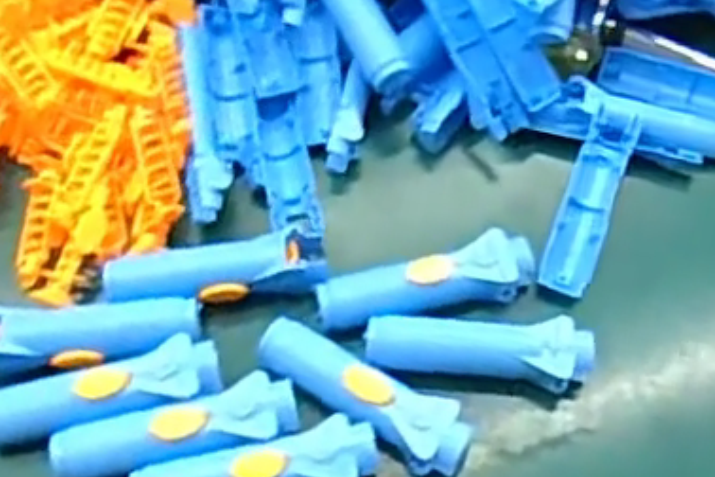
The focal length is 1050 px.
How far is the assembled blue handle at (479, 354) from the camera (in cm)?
36.9
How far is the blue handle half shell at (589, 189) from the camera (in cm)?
40.5
